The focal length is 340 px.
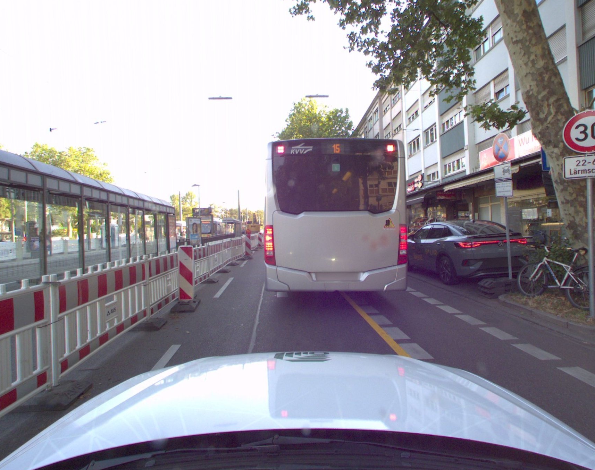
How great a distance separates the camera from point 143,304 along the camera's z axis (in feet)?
17.2

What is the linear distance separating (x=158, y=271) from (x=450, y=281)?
671cm

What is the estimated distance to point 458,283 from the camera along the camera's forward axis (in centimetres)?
843

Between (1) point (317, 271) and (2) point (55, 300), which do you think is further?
(1) point (317, 271)

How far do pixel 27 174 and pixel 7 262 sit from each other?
189 inches

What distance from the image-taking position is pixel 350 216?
19.1 ft

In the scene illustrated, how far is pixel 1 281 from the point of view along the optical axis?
8.64 ft

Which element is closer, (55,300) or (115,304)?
(55,300)

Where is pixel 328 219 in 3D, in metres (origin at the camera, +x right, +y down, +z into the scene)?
(0.54, -0.27, 5.79)

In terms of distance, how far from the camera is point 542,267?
6.10 metres

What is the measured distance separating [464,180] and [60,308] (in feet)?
53.3

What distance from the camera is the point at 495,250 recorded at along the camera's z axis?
7.68 meters

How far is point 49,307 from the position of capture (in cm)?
301

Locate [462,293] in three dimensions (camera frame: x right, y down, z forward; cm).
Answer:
(363, 126, 743)

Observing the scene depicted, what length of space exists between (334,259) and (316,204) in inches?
39.0

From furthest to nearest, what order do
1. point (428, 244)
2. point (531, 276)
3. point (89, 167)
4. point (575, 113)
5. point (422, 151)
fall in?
point (89, 167)
point (422, 151)
point (428, 244)
point (531, 276)
point (575, 113)

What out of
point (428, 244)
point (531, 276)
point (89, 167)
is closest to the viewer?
point (531, 276)

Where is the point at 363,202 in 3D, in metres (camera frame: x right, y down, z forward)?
(1.14, -0.56, 5.81)

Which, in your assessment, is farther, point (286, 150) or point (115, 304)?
point (286, 150)

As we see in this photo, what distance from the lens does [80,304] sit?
3471mm

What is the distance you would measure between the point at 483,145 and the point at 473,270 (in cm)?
1307

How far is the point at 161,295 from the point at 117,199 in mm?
5562

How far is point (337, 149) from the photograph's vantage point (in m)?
5.86
